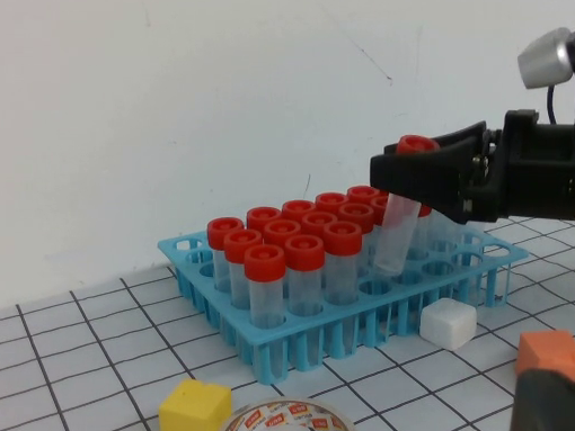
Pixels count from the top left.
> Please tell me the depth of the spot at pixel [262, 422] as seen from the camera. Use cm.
Maybe 48 centimetres.
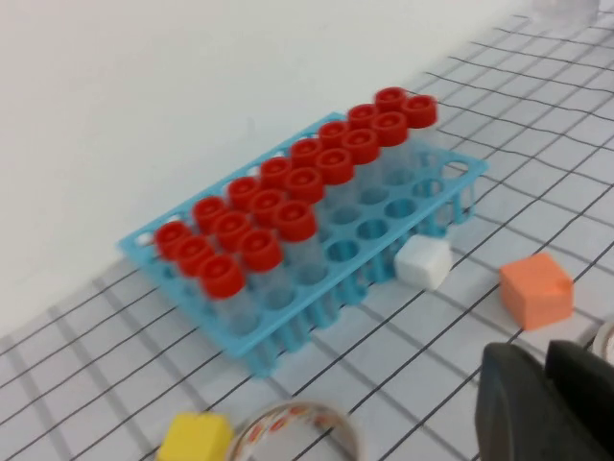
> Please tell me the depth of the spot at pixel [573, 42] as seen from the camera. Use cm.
Maybe 81 centimetres.
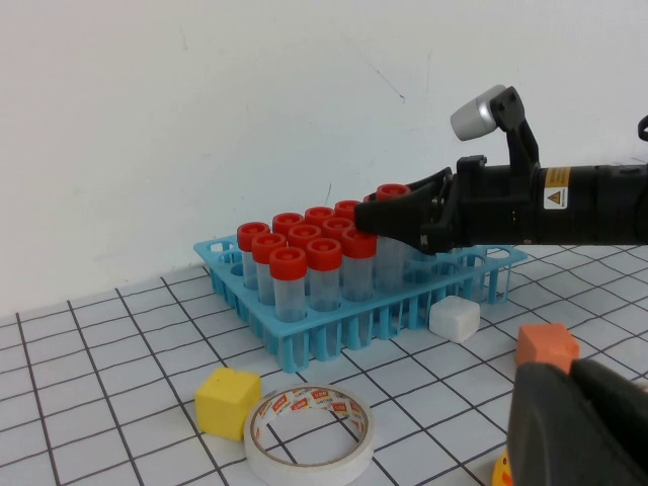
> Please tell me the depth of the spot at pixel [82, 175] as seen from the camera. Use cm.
Maybe 63 centimetres.
